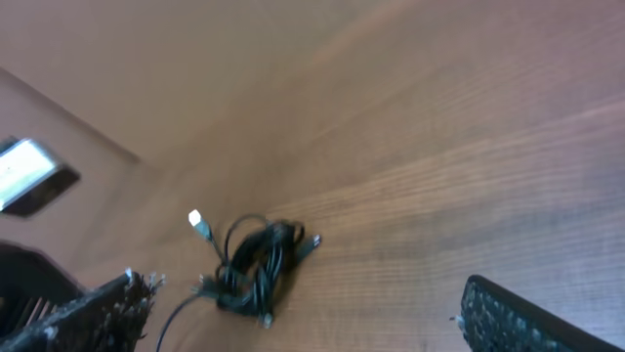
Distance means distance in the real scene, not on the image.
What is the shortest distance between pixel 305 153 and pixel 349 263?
19.4cm

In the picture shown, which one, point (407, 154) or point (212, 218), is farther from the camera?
point (212, 218)

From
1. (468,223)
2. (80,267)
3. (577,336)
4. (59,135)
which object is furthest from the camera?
(59,135)

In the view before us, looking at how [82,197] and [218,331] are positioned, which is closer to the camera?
[218,331]

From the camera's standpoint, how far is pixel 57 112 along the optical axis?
922 mm

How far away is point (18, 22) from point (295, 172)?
0.729m

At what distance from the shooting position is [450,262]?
224 mm

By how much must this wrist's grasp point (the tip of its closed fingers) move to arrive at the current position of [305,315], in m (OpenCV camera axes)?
(-0.004, 0.089, 0.182)

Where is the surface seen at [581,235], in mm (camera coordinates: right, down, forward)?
(160, 36, 185)

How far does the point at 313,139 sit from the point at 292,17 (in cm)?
26.9

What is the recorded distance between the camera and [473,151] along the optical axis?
10.45 inches

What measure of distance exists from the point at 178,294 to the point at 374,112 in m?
0.353

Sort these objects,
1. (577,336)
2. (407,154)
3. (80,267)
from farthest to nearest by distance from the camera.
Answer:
(80,267)
(407,154)
(577,336)

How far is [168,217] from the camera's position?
2.028ft

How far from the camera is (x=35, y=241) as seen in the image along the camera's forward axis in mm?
832

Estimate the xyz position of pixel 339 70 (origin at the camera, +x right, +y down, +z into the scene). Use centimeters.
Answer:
(4.8, -17.0, 52.1)

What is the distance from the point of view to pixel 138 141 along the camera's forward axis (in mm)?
926

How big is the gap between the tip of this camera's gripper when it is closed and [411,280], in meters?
0.165

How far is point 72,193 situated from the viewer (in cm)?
92.4

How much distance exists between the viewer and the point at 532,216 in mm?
207

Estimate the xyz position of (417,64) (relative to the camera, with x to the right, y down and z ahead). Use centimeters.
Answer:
(13.3, -13.6, 39.0)

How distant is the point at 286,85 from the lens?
0.633m

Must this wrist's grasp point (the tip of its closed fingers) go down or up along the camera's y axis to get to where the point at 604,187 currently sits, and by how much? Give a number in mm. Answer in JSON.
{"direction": "up", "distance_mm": 27}

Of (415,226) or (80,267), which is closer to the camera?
(415,226)

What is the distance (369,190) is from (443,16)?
0.894 feet

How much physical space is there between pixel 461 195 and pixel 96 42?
0.783 metres

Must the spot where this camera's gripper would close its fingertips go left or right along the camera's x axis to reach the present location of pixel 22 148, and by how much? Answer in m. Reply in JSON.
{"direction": "left", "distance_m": 0.176}
